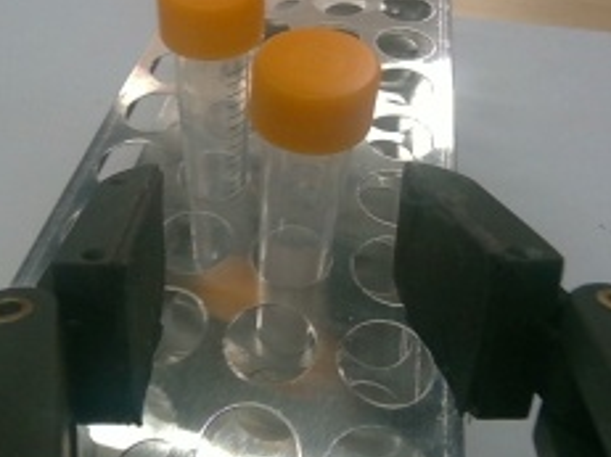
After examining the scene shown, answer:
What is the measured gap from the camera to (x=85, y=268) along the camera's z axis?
71 millimetres

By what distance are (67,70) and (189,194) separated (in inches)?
8.17

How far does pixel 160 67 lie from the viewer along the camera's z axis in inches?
7.21

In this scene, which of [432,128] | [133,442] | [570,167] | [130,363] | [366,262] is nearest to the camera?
[130,363]

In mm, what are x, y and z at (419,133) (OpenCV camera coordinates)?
(31, -27, 165)

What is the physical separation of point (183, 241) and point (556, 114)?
0.747 ft

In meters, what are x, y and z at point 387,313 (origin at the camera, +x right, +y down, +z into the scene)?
(0.017, 0.018, 0.126)

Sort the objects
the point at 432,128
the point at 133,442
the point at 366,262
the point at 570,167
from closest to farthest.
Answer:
the point at 133,442, the point at 366,262, the point at 432,128, the point at 570,167

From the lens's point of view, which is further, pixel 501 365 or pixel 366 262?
pixel 366 262

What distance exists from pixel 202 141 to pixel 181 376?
0.05m

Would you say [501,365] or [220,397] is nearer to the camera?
[501,365]

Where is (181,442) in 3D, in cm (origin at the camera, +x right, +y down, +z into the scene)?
(-2.3, 4.0, 10.6)

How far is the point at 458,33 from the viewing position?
0.34m

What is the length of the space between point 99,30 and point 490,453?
0.958 ft

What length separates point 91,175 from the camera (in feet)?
0.48

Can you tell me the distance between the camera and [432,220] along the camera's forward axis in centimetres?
8.9

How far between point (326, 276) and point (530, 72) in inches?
9.34

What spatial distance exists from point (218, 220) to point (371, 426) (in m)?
0.06

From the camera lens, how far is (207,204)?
0.432 ft

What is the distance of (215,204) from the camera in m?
0.13

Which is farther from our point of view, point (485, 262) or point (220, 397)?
point (220, 397)

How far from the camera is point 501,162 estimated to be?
270 mm

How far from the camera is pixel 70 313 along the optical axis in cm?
7.2
